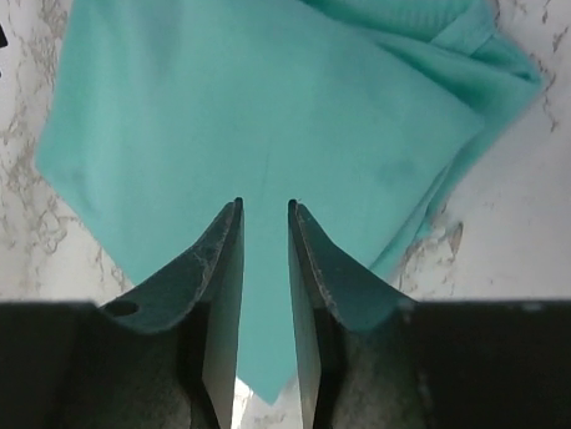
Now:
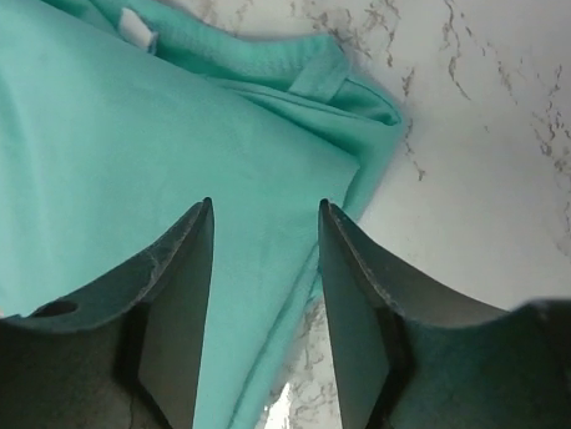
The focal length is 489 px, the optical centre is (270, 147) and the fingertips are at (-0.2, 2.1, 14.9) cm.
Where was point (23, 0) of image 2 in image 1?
out of view
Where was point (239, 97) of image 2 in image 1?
[376, 47]
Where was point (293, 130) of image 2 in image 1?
[425, 83]
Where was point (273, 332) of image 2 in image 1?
[375, 265]
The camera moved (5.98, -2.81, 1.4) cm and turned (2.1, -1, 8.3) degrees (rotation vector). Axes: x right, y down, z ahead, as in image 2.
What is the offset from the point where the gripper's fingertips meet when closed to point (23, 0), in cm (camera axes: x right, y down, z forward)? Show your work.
In image 1: out of view, so can't triangulate
Estimated depth ≈ 22.6 cm
Right of the camera ≈ -11.6 cm
Down from the camera ≈ -6.8 cm
Offset = (right, down, depth) - fingertips = (-11.6, -6.8, 22.6) - (-0.2, 2.1, 14.9) = (-11.4, -8.9, 7.7) cm
Is that point where the fingertips would close? no
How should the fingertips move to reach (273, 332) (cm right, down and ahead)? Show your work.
In image 1: (375, 265)
Lens distortion: small
With the camera's turn undone = (375, 265) rotated by (-2.1, 1, -8.3) degrees = (402, 267)
Shift in x = 402 - 273 = 129 px
Pixels from centre = 402 - 270 = 132 px
Depth = (focal length · move right - pixels from centre · move ahead) / shift = (489 · 5.98 - 132 · 1.4) / 129 = (2924.22 - 184.8) / 129 = 2739.42 / 129 = 21.2 cm
Right of the camera = (x - centre x) · depth / focal length = (273 - 270) · 21.2 / 489 = 0.1 cm
Down from the camera = (y - centre y) · depth / focal length = (332 - 147) · 21.2 / 489 = 8.0 cm
Offset = (right, down, depth) - fingertips = (0.1, 8.0, 21.2) - (-0.2, 2.1, 14.9) = (0.3, 5.9, 6.3) cm
Is that point where the fingertips would close? no
